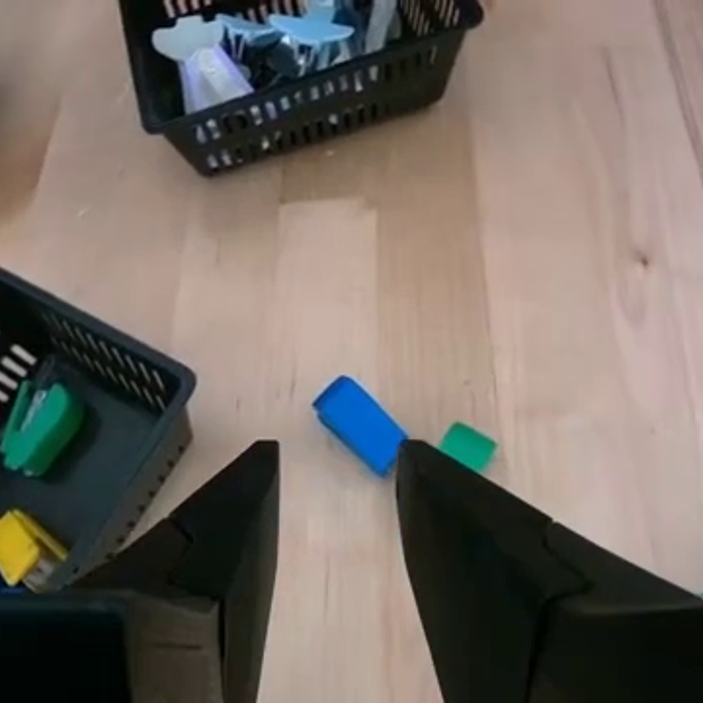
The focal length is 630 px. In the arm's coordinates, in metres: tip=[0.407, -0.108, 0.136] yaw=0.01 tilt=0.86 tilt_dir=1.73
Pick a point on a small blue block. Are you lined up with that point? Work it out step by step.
Small blue block: pixel (356, 418)
Where the gripper would land if lowered straight down: (373, 593)
Offset right in the picture: about -0.001 m
Offset up in the picture: about 0.060 m
Picture right, in the arm's axes = (cos(yaw), sin(yaw)) = (cos(0.01), sin(0.01)) = (1.000, 0.010)
Picture up, in the arm's axes = (-sin(yaw), cos(yaw)) = (-0.010, 1.000)
Move = offset right * picture right + offset up * picture up = -0.001 * (1.000, 0.010) + 0.060 * (-0.010, 1.000) = (-0.002, 0.060) m
New position = tip + move = (0.407, -0.108) + (-0.002, 0.060) = (0.405, -0.048) m
Length of the move = sqrt((-0.002)^2 + 0.060^2) = 0.060 m
Lined up (within 0.02 m)? 0.060 >= 0.02, so no
